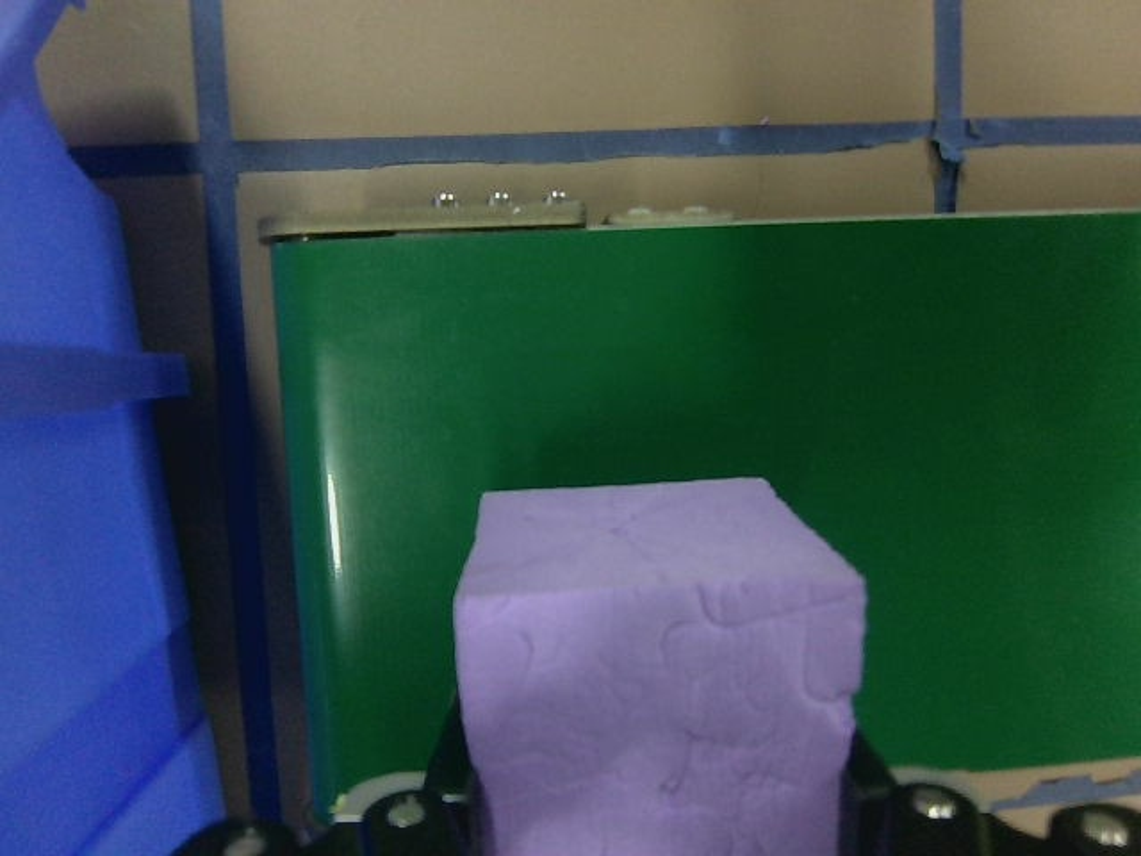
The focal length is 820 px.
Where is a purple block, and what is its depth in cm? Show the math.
Position in the image: (660, 637)
Opposite edges: (459, 667), (860, 667)
Size in pixels = 860 - 459 = 401 px
Real size ≈ 5.6 cm
Distance from the camera = focal length · real size / size in pixels = 820 · 5.6 / 401 = 11.5 cm
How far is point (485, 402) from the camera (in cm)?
20.6
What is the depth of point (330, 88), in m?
0.262
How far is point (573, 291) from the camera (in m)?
0.205
